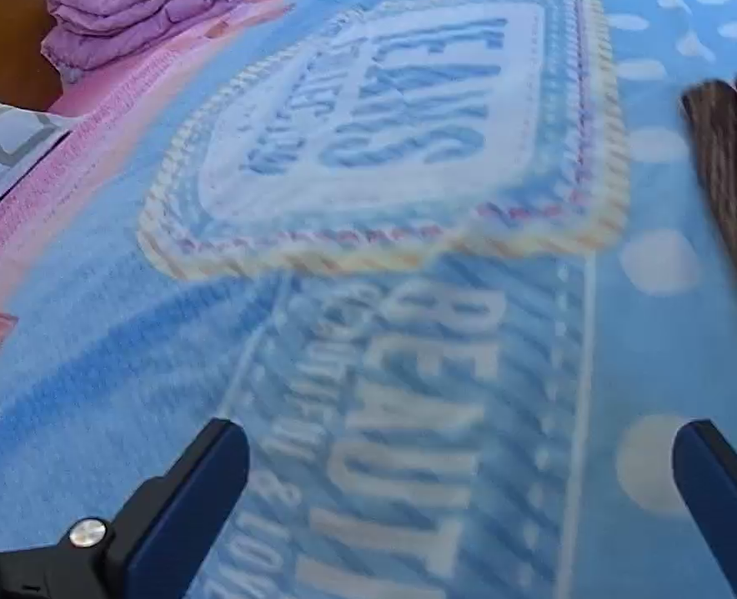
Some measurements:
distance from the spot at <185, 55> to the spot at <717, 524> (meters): 0.623
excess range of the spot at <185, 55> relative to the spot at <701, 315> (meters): 0.389
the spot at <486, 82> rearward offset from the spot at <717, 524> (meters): 0.193
